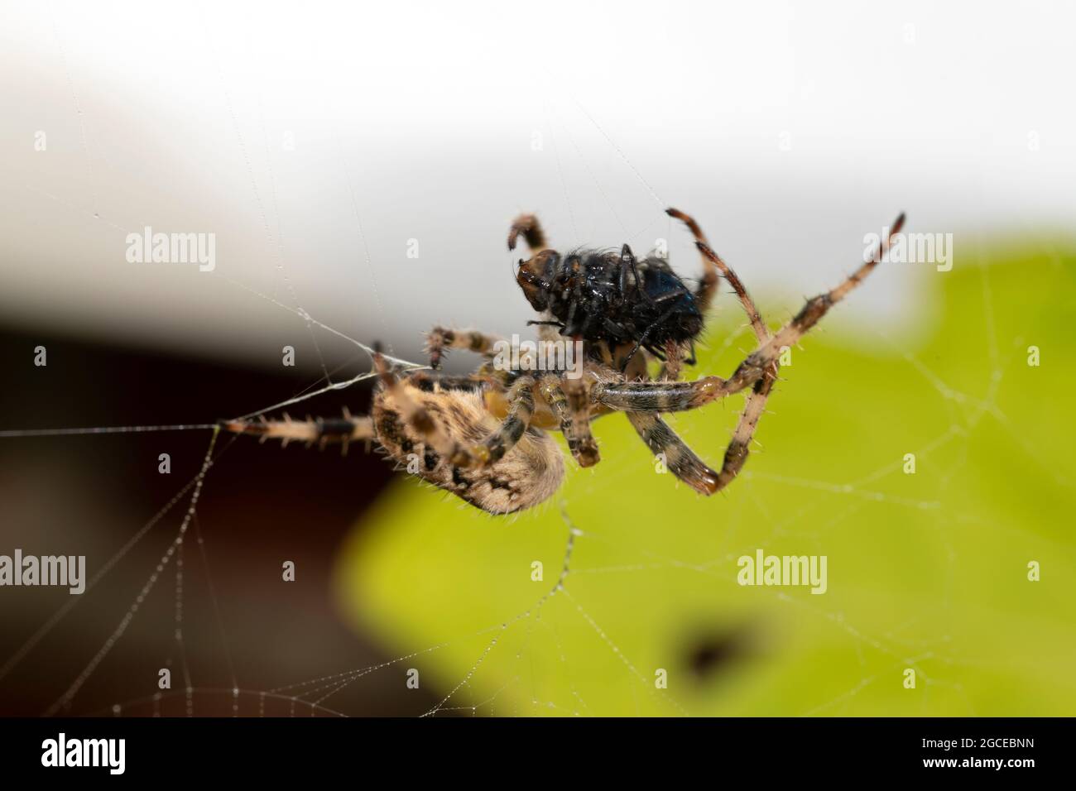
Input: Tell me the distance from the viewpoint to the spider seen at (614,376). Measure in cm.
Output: 5.0 centimetres
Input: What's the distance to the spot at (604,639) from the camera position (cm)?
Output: 5.9 centimetres
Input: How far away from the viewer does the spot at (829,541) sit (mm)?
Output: 60 millimetres
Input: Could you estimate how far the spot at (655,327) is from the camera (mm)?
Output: 48 millimetres
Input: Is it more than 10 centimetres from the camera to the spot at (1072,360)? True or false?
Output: False
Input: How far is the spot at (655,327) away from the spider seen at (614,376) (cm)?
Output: 0.3 centimetres
